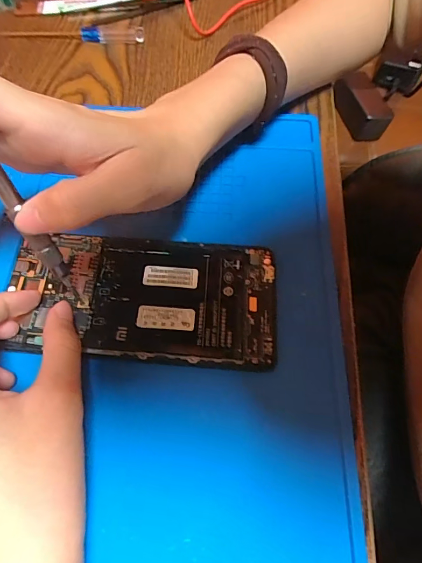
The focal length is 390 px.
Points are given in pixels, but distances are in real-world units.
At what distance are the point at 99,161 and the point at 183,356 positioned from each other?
0.332 ft

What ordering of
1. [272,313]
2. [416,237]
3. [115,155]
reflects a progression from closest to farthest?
[115,155] < [272,313] < [416,237]

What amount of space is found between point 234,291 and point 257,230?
0.155 ft

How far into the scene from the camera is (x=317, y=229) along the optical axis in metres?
0.247

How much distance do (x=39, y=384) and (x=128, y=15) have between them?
0.353 metres

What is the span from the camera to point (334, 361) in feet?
0.669

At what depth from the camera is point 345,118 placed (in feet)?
2.240

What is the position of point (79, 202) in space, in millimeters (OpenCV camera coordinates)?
(-51, -30, 148)

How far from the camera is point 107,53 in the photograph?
1.073 feet

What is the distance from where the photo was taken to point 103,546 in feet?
0.526

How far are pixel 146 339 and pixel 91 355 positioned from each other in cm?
2.9

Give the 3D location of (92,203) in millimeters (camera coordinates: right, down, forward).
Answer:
(-46, -30, 150)

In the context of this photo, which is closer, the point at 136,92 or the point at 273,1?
the point at 136,92

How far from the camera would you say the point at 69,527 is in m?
0.134

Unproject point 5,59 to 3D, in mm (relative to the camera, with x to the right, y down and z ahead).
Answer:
(-174, -186, 320)

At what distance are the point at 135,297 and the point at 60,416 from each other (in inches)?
3.16

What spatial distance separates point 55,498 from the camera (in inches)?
5.27

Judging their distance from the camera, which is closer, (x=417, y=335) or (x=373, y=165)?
(x=417, y=335)

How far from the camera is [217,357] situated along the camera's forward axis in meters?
0.199

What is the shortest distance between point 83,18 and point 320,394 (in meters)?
0.375

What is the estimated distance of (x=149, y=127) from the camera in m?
0.182

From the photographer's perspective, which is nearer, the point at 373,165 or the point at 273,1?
the point at 273,1

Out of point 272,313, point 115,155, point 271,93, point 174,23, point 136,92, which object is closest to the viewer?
point 115,155
